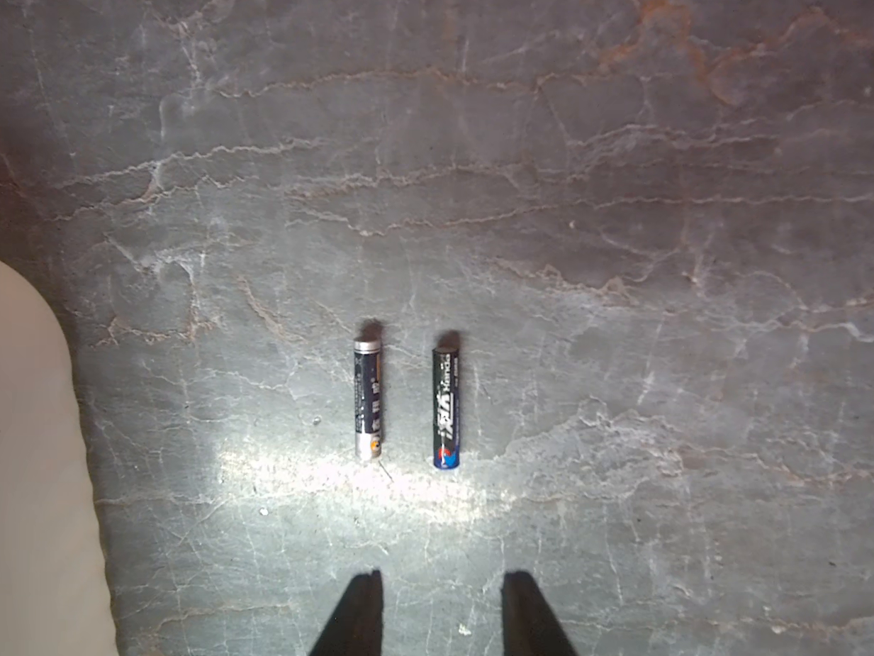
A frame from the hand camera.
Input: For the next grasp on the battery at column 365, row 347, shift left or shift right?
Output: Left
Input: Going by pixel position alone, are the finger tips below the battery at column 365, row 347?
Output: Yes
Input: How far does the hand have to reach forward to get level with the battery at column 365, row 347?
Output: 3.4 inches
